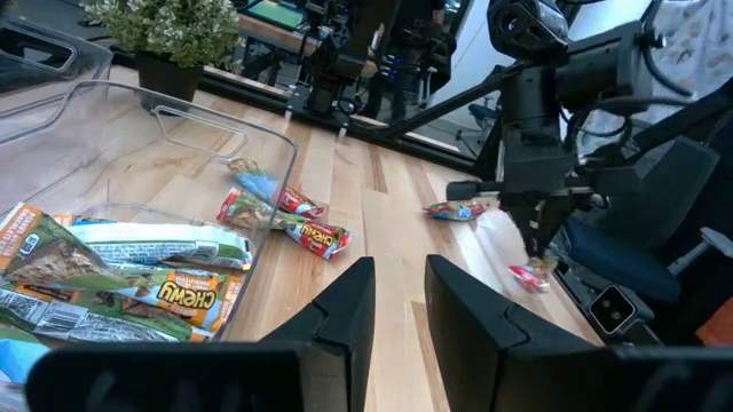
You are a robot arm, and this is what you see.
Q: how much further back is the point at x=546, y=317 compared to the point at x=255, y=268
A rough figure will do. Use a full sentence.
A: The point at x=546, y=317 sits deeper in the scene than the point at x=255, y=268, by 8 cm.
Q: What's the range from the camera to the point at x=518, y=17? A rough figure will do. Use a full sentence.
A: The depth of the point at x=518, y=17 is 38 cm.
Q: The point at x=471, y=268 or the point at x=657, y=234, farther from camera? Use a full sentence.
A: Between the point at x=471, y=268 and the point at x=657, y=234, the greater distance from the camera belongs to the point at x=657, y=234.
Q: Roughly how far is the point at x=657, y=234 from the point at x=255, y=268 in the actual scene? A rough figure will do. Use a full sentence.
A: Going straight from the point at x=657, y=234 to the point at x=255, y=268 covers 243 cm.
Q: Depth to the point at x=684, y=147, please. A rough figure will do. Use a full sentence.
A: The depth at the point at x=684, y=147 is 195 cm.
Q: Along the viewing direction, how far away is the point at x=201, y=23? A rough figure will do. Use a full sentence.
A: Seen from the camera, the point at x=201, y=23 lies at a depth of 48 cm.
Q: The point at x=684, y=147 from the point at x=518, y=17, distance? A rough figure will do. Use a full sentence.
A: The real-world distance between the point at x=684, y=147 and the point at x=518, y=17 is approximately 220 cm.
